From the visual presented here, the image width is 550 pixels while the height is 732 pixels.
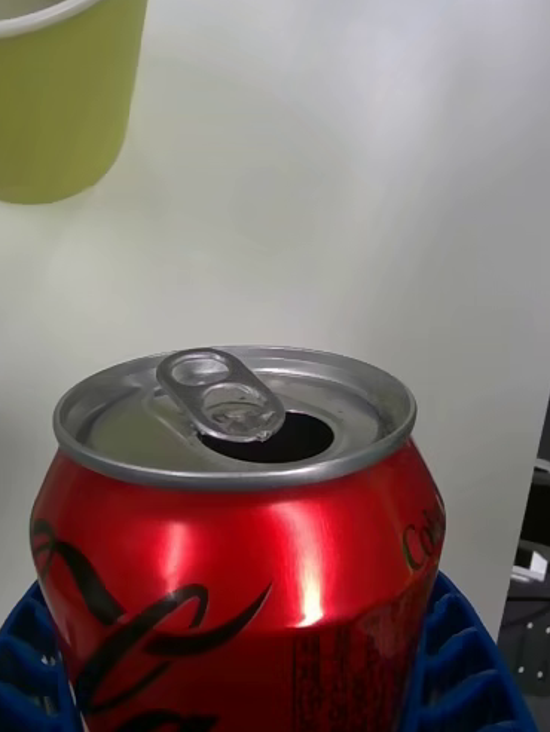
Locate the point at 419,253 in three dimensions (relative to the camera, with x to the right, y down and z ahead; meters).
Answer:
(0.131, -0.102, 0.539)

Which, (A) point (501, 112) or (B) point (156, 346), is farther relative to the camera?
(A) point (501, 112)

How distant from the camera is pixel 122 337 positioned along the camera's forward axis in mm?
461

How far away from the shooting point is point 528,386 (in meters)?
0.55

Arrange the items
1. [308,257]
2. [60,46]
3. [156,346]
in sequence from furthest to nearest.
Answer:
1. [308,257]
2. [156,346]
3. [60,46]

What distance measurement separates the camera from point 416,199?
0.55 metres

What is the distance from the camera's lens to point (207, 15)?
20.47 inches

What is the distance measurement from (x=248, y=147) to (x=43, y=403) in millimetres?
278

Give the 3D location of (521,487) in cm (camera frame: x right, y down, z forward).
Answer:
(22.0, 11.0, 53.1)

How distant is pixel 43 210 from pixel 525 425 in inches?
18.02

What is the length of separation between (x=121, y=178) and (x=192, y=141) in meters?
0.07

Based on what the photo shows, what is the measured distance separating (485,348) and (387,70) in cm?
27.6

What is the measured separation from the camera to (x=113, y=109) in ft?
1.23

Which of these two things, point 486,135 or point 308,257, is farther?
point 486,135

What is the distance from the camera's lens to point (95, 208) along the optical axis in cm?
47.1

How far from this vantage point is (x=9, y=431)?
1.406 feet

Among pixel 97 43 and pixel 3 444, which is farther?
pixel 3 444

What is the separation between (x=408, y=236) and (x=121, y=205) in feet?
0.84

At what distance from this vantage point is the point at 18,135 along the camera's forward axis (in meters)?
0.33

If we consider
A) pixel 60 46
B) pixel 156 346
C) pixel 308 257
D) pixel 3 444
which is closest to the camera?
pixel 60 46

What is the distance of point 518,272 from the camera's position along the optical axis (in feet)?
1.85

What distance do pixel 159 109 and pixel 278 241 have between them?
0.497 ft

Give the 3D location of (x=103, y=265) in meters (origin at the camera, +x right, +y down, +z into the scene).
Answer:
(-0.139, -0.081, 0.466)
